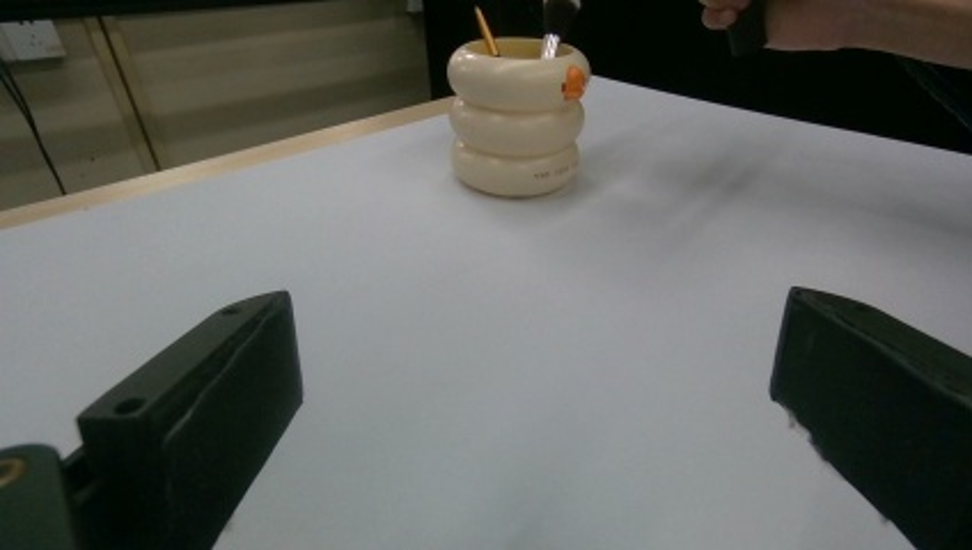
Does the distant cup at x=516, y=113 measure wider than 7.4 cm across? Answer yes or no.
yes
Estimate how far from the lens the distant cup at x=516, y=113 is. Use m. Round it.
0.34 m
